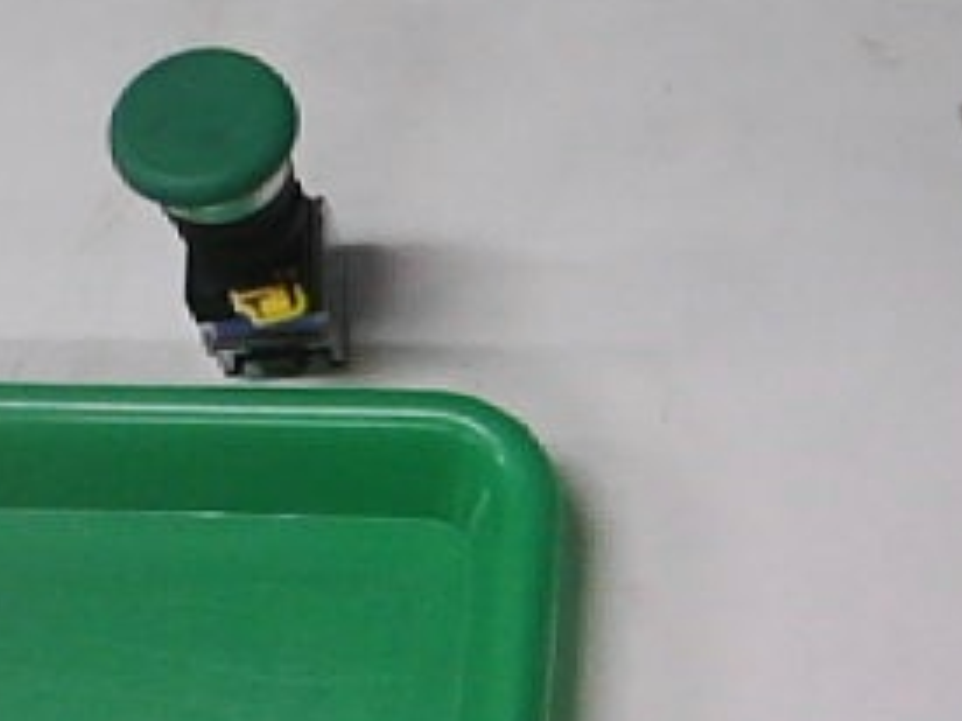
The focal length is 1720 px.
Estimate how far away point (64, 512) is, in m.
0.39
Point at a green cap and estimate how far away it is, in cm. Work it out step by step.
Position in the image: (208, 117)
Endpoints: (126, 91), (280, 168)
Apparent span = sqrt((280 - 126)**2 + (168 - 91)**2) = 172 px
Real span ~ 3.7 cm
Depth = focal length * real span / apparent span = 1720 * 3.7 / 172 = 37.0 cm
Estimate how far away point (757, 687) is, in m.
0.37
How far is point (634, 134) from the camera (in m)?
0.43
